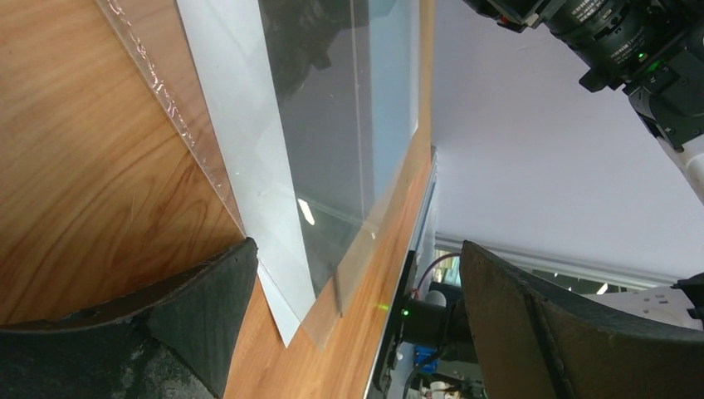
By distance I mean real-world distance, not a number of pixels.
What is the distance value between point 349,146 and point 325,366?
0.545ft

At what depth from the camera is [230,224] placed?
0.136m

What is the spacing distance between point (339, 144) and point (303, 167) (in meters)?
0.043

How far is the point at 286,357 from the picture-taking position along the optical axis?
205 millimetres

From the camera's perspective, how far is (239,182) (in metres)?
0.135

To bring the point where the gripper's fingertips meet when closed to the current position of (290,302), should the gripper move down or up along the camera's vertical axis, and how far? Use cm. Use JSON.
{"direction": "down", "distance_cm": 3.7}

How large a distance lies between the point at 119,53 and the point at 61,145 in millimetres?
26

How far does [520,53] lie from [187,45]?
496mm

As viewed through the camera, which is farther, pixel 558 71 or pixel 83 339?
pixel 558 71

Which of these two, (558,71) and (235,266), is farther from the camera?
(558,71)

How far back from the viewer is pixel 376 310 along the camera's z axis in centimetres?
40.0

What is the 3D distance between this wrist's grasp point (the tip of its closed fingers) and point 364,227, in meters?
0.143

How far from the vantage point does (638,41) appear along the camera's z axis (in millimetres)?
300

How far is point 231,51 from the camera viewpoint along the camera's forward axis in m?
0.118

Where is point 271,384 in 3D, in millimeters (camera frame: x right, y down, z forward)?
(-47, 97, 191)

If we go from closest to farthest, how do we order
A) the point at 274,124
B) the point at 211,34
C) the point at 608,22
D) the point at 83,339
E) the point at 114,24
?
the point at 83,339, the point at 114,24, the point at 211,34, the point at 274,124, the point at 608,22

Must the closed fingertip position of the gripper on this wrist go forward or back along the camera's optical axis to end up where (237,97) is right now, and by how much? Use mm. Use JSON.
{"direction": "back", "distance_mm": 24}

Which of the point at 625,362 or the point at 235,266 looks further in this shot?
the point at 235,266

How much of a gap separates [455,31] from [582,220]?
0.458 metres

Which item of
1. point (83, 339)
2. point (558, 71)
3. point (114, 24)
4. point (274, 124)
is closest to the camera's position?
point (83, 339)

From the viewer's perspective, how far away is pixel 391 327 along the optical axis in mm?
482

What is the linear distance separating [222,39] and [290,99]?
0.046 m

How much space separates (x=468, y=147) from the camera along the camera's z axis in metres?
0.645

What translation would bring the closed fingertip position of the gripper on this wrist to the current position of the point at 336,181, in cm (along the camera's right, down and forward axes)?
(-1.2, -3.1, 7.1)

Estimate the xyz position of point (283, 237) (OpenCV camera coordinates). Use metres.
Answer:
(-0.036, 0.017, 0.174)

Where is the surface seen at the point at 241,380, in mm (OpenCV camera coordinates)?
(-54, 81, 163)

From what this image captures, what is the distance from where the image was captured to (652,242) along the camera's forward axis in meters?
0.683
